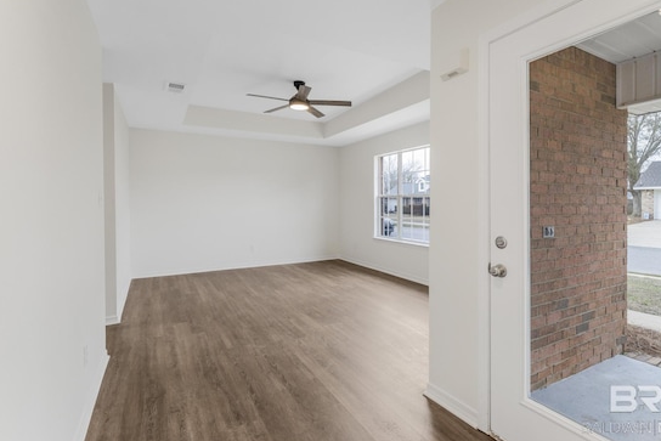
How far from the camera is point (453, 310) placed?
2148mm

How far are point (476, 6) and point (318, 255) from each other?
19.7ft

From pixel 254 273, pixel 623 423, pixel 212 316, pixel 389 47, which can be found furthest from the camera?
pixel 254 273

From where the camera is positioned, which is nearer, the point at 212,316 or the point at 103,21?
the point at 103,21

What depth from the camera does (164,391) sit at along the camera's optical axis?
2453 mm

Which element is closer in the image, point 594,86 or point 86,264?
point 594,86

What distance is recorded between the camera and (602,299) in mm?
1525

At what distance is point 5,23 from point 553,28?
2.04 meters

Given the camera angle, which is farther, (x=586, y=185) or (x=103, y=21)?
(x=103, y=21)

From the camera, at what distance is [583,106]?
154 cm

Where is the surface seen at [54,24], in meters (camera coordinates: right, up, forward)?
(-1.16, 0.83, 1.50)

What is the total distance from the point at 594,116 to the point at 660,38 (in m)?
0.35

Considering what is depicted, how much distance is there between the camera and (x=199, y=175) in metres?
6.37

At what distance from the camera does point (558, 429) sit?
63.0 inches

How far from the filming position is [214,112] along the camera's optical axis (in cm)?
570

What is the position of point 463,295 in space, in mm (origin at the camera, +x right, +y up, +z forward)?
(785, -440, 2078)

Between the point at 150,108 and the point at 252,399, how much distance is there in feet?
12.7

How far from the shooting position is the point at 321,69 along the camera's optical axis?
405 centimetres

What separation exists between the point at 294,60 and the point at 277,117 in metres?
2.47

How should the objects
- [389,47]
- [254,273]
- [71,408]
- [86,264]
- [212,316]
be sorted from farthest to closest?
[254,273]
[212,316]
[389,47]
[86,264]
[71,408]

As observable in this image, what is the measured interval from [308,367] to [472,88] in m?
2.26

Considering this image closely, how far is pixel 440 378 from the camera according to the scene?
88.9 inches

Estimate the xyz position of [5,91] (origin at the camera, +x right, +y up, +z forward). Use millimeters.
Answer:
(-924, 369, 1029)
